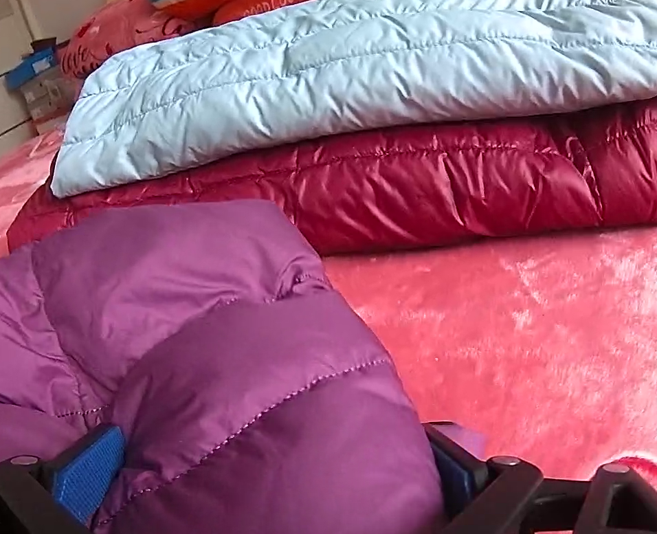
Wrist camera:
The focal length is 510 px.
- the spot at (126, 317) depth from viewpoint: 144 millimeters
- lens-to-spot at (51, 69) distance: 2018 millimeters
- the spot at (575, 244) z distance from camera: 265 millimeters
- nearer the camera, the spot at (447, 324) or the spot at (604, 502): the spot at (604, 502)
